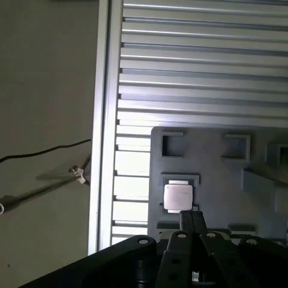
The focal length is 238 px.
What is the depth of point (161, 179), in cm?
35.4
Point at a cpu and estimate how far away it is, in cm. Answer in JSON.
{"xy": [177, 197], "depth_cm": 35.0}
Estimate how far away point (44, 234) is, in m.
1.23
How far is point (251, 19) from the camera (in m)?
0.37
